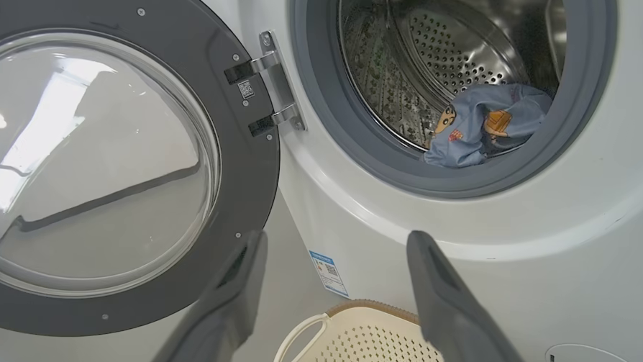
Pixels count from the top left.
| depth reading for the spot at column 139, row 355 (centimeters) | 73.6 |
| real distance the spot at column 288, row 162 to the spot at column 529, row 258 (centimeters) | 34.3 |
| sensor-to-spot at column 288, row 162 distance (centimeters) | 54.2 |
